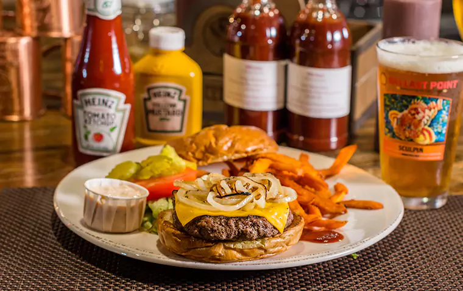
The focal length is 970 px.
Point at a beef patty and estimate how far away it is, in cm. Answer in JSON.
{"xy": [230, 227], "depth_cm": 77.3}
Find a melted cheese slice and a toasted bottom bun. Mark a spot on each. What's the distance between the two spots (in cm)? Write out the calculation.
Melted cheese slice: at (268, 213), depth ≈ 78.6 cm
Toasted bottom bun: at (225, 248), depth ≈ 78.0 cm
Gap across the image ≈ 4.4 cm
Depth gap = 78.6 - 78.0 = 0.6 cm
Total distance = √(gap across the image² + depth gap²) = √(4.4² + 0.6²) = 4.4 cm
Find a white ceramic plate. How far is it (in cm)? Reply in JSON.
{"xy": [295, 256], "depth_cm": 80.0}
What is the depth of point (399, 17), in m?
1.05
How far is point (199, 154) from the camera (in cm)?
98.0
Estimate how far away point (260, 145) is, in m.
0.99
